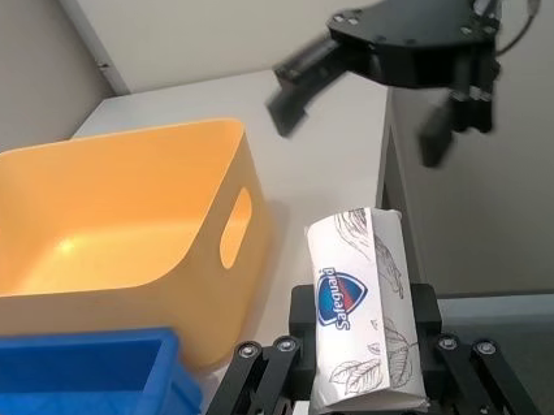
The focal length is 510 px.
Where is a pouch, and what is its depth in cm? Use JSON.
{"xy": [358, 306], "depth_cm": 14.9}
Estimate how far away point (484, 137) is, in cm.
92.1
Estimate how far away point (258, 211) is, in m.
0.477
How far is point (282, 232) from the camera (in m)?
0.534
